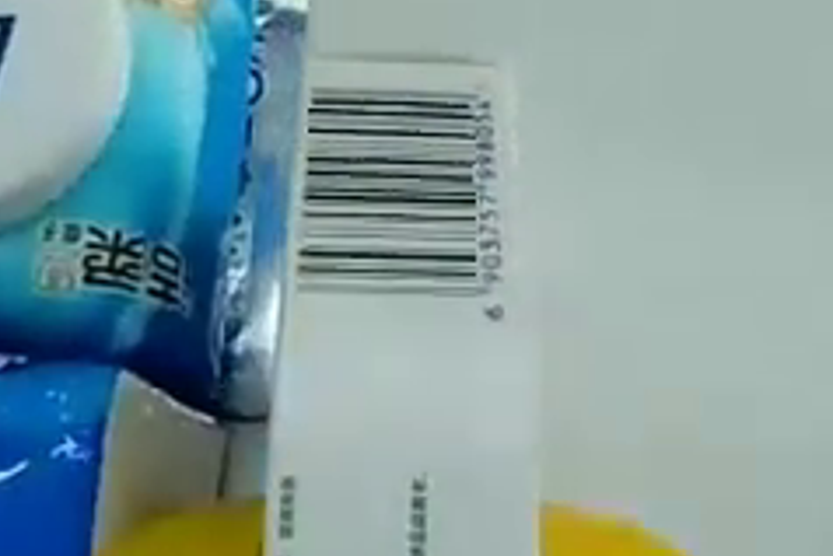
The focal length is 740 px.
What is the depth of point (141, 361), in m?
0.11
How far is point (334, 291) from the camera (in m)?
0.08
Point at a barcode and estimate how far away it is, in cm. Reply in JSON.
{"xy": [393, 190], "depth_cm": 8.8}
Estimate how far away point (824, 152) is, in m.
0.15
